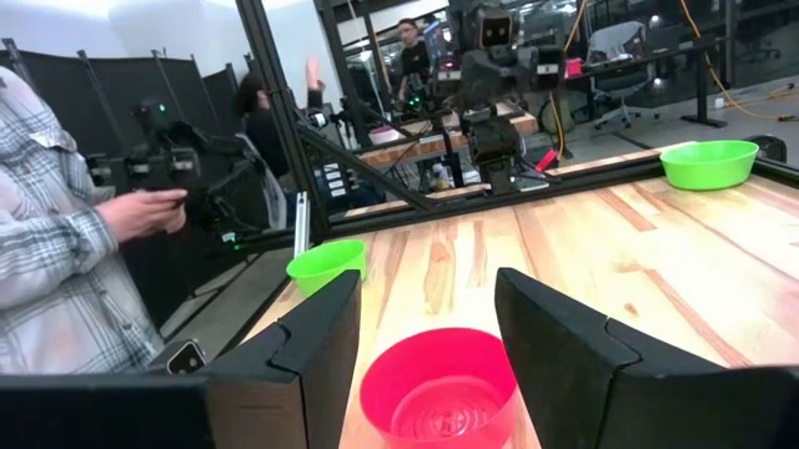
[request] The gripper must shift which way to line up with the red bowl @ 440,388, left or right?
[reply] right
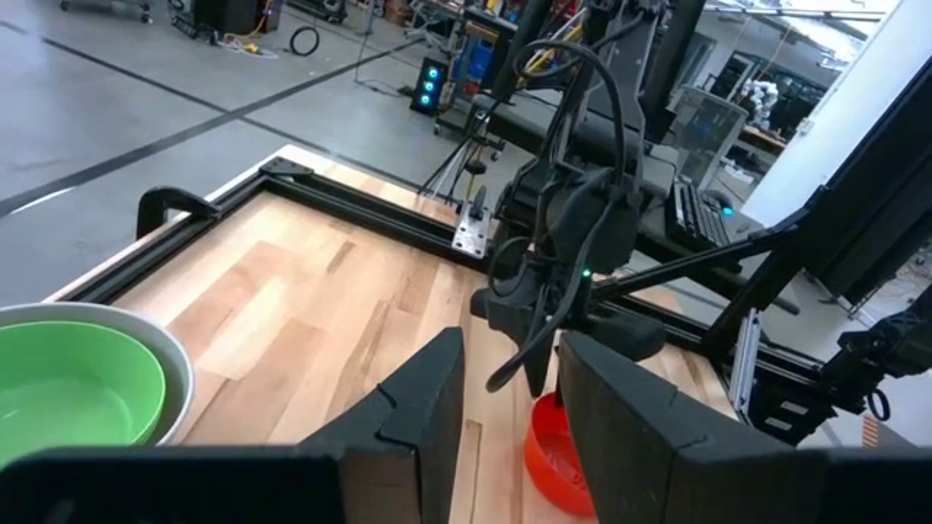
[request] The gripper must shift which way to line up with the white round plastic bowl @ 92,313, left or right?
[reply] left
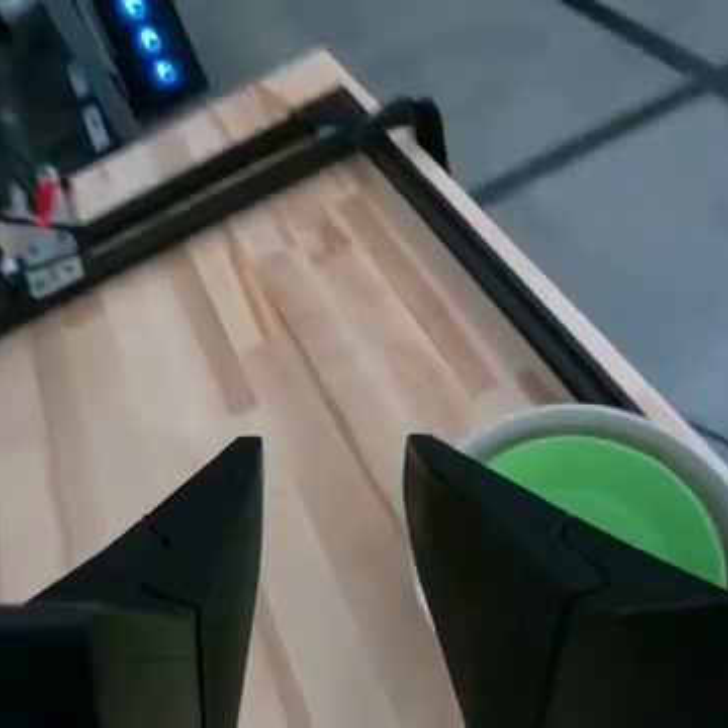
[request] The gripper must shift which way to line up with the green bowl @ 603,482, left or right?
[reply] right
